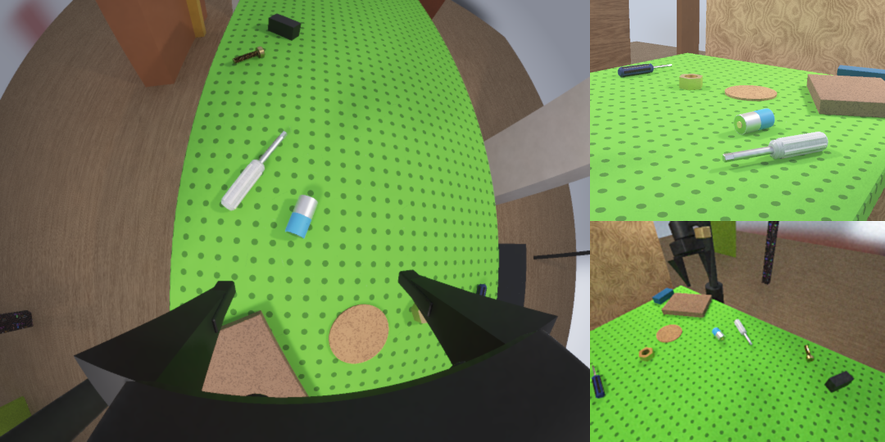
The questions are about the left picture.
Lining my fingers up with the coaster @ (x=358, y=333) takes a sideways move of 3.0 inches to the right.
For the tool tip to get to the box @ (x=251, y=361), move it 2.6 inches to the left, 6.7 inches down and 4.1 inches forward.
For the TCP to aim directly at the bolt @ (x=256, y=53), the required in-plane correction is 3.0 inches to the left and 10.7 inches up.
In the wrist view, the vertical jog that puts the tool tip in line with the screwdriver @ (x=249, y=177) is 1.9 inches up.
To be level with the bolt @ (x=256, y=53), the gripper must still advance 11.1 inches.
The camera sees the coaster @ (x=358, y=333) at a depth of 11.2 inches.
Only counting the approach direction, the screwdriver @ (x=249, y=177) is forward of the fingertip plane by 7.4 inches.
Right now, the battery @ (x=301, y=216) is 6.8 inches from the gripper tips.
